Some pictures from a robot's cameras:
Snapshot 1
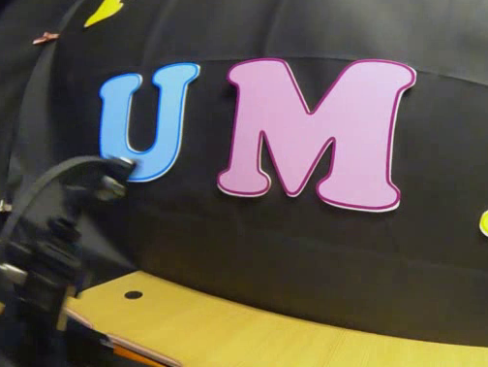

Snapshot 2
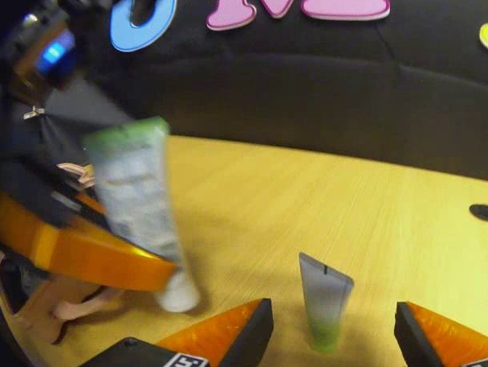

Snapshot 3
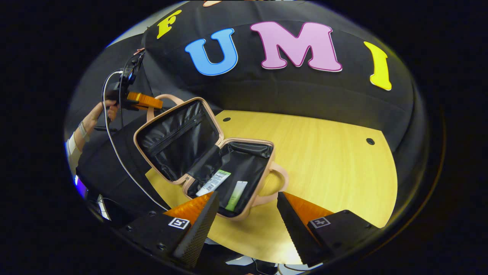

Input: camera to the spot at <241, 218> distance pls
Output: 0.234 m
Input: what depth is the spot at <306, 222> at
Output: 0.066 m
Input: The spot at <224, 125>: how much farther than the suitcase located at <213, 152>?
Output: 0.331 m
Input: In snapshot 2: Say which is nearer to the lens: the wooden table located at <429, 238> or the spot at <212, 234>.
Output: The wooden table located at <429, 238>
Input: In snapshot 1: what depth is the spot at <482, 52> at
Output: 0.414 m
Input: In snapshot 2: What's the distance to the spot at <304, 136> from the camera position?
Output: 0.571 m
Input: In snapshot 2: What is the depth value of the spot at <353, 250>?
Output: 0.284 m
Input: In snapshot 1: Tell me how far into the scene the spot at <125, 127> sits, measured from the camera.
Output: 0.797 m
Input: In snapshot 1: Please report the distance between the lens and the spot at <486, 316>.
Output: 0.422 m
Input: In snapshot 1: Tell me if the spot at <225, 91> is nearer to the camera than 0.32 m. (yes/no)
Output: No
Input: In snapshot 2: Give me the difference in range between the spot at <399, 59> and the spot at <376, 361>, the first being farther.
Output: 0.191 m
